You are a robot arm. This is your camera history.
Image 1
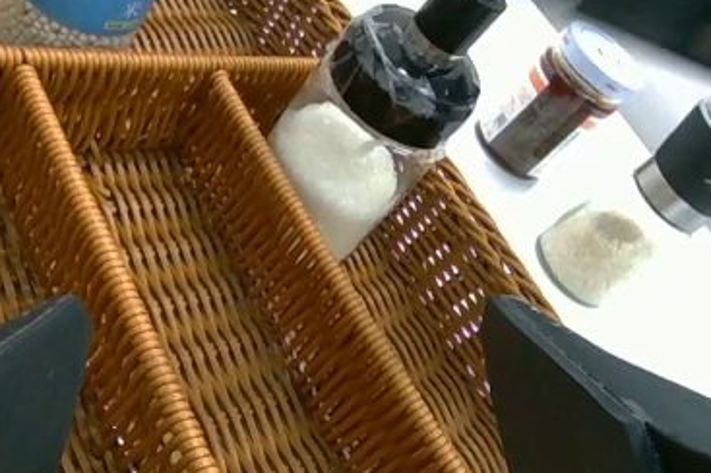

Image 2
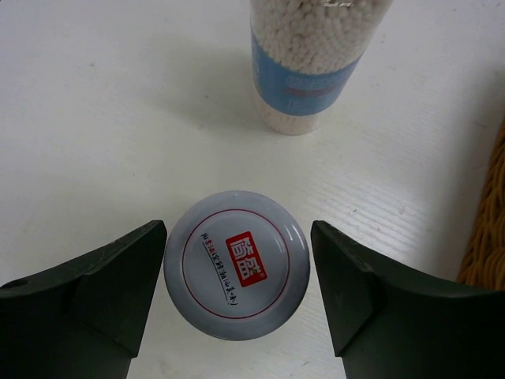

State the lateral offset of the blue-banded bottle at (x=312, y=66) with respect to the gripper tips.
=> Right: 3.4 centimeters.
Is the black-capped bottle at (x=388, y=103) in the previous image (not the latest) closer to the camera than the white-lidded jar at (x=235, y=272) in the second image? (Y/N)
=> N.
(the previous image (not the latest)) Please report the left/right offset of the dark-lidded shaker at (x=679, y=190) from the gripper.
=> Right: 20.9 centimeters.
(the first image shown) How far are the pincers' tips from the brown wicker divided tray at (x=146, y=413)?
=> 9.0 centimeters.
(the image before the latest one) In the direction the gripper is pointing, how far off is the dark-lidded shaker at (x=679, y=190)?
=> 19.5 centimeters.
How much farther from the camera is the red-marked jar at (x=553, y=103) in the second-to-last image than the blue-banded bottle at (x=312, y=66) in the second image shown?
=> 34.3 centimeters.
